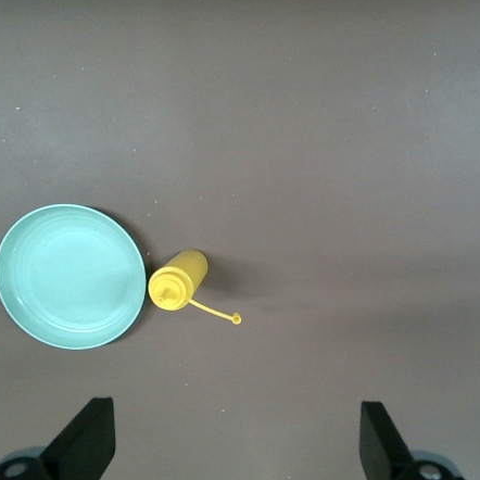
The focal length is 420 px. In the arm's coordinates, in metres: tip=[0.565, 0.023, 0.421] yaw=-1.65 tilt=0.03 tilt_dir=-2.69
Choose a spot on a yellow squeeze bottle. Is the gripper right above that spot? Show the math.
Yellow squeeze bottle: pixel (173, 285)
Spot straight below the gripper: (252, 256)
Gap right in the image: about -0.081 m
Gap up in the image: about -0.007 m
Image right, in the arm's axes = (cos(yaw), sin(yaw)) = (cos(-1.65), sin(-1.65)) = (-0.079, -0.997)
Image up, in the arm's axes = (-sin(yaw), cos(yaw)) = (0.997, -0.079)
Move = gap right * image right + gap up * image up = -0.081 * (-0.079, -0.997) + (-0.007) * (0.997, -0.079) = (-0.001, 0.081) m
Target = tip + move = (0.565, 0.023) + (-0.001, 0.081) = (0.564, 0.104) m
Length of the move = sqrt((-0.001)^2 + 0.081^2) = 0.081 m
Lined up (within 0.02 m)? 0.081 >= 0.02, so no
